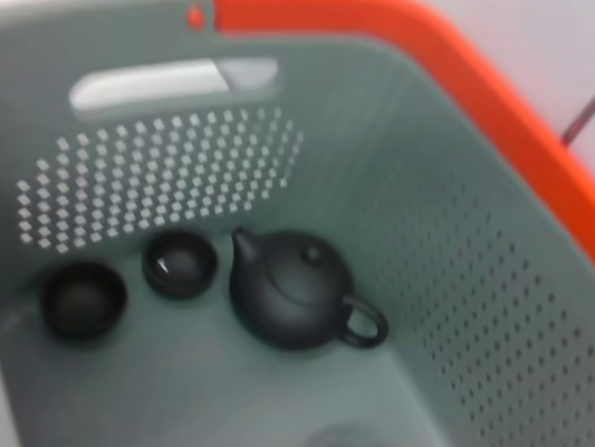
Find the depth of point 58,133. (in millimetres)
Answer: 325 millimetres
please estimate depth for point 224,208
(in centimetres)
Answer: 44.2 centimetres
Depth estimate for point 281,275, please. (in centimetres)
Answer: 40.6 centimetres
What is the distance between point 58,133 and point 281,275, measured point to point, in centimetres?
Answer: 15.2 centimetres
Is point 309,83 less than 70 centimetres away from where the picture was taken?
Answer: yep
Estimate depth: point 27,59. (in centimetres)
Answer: 28.0 centimetres
